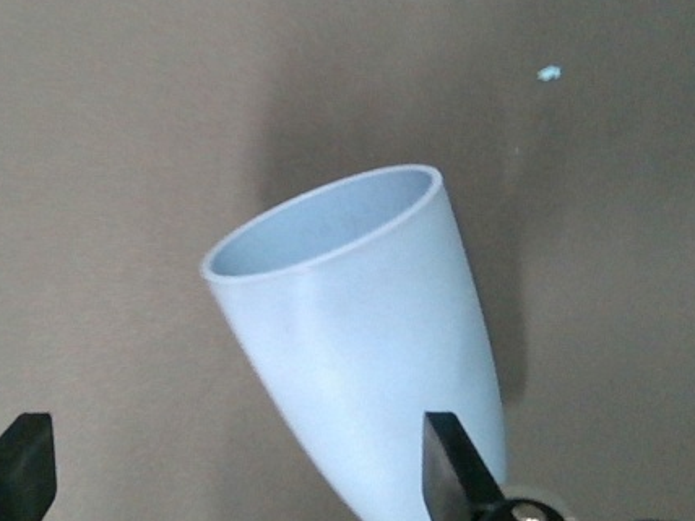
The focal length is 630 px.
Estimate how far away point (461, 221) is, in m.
0.23
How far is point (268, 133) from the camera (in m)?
0.23
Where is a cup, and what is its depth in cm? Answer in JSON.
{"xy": [345, 291], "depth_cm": 15.4}
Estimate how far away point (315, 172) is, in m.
0.23
